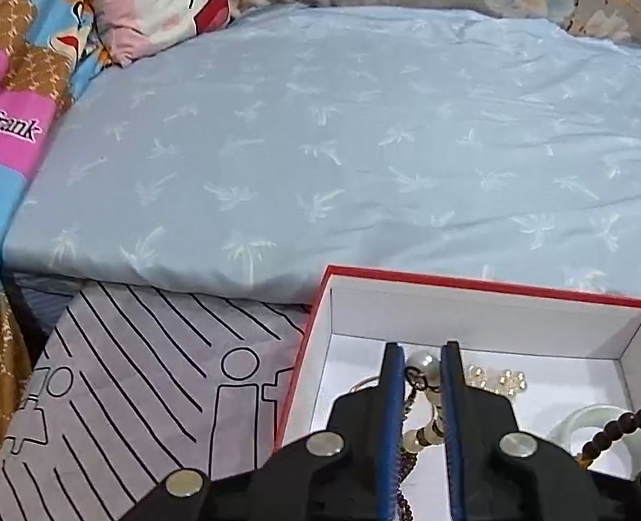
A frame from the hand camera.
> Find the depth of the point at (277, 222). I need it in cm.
37.7 cm
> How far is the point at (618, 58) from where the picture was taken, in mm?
779 mm
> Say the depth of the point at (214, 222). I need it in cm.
37.9 cm
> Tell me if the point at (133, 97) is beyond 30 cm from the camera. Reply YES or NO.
YES
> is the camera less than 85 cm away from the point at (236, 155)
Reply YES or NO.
YES
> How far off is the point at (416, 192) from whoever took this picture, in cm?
41.0 cm
